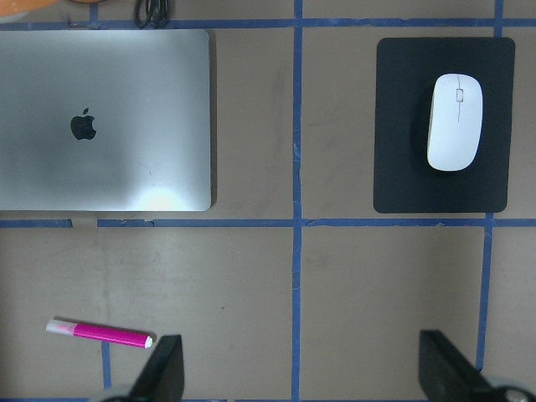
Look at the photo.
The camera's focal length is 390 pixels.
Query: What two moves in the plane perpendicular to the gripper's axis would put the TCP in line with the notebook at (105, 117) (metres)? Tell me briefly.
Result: Move 0.208m to the left and 0.122m up.
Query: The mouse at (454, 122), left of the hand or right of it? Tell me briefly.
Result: The mouse at (454, 122) is positioned to the gripper's right.
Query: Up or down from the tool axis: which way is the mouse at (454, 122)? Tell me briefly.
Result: Move up.
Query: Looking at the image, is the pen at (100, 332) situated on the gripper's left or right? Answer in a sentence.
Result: Horizontally, the pen at (100, 332) is offset from the gripper to the left.
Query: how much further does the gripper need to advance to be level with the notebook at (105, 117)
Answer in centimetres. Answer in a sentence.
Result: The approach depth from the fingertips to the notebook at (105, 117) is about 31.5cm.
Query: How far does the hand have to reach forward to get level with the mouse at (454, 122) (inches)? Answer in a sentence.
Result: The remaining forward travel before the fingers are even with the mouse at (454, 122) is 11.6in.
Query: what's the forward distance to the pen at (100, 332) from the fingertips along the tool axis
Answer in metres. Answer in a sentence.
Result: The axial distance from the jaws to the pen at (100, 332) is 0.316m.
